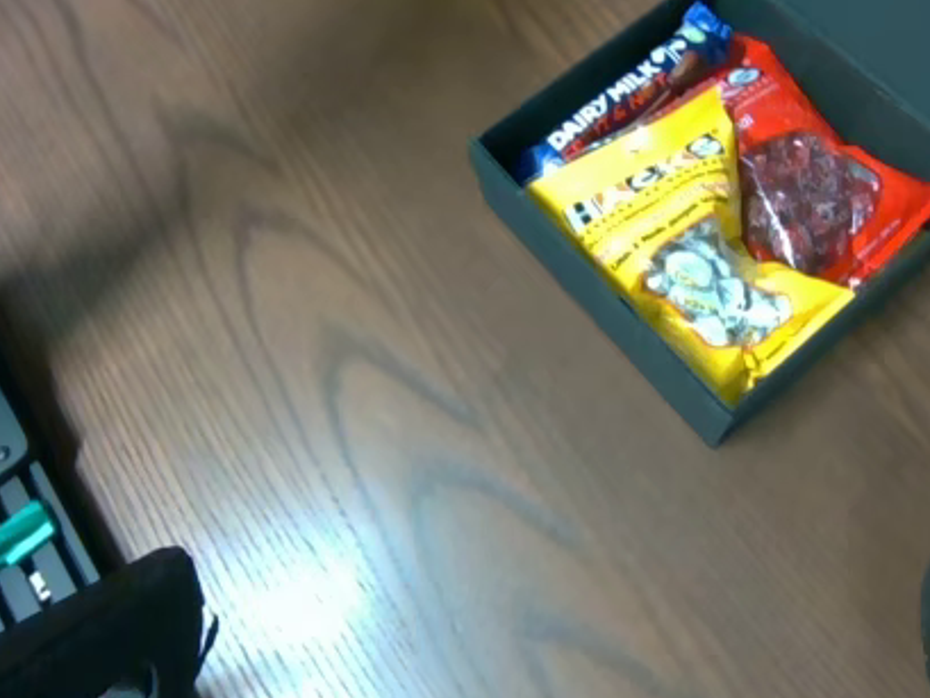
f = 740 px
> The yellow snack packet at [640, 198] within 0.51 m of the fingers' ends?
yes
